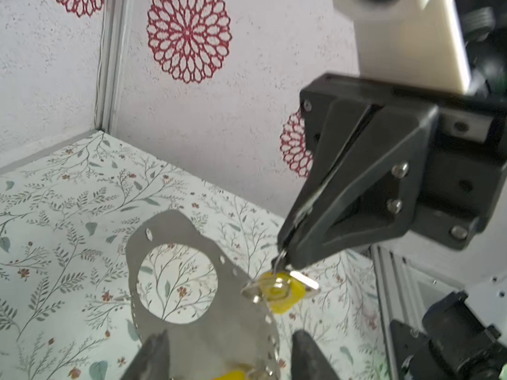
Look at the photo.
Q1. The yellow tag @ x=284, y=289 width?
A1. Approximately 1.7 centimeters.

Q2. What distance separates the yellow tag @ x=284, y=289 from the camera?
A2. Approximately 14.4 centimeters.

